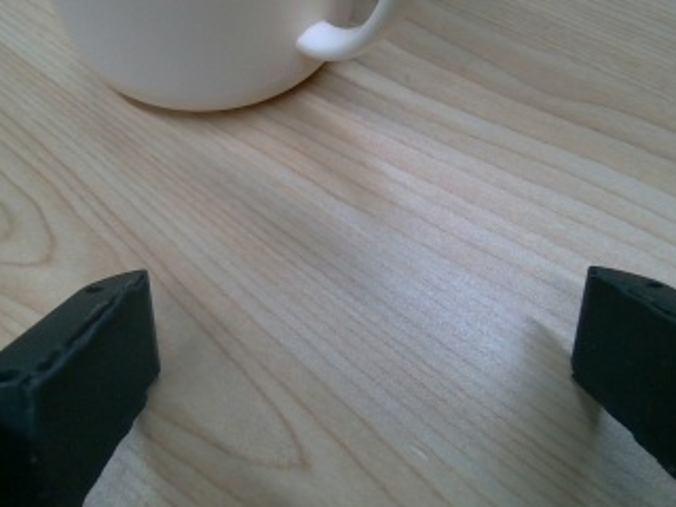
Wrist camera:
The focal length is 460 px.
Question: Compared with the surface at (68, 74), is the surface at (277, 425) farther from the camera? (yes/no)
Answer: No

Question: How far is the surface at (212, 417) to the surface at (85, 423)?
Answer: The surface at (85, 423) lies at a distance from the surface at (212, 417) of about 3.4 centimetres.

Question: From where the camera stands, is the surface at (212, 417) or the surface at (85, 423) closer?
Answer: Comparing how far the surface at (212, 417) and the surface at (85, 423) are from the camera, the nearer is the surface at (85, 423).

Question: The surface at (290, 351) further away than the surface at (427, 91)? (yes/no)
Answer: No

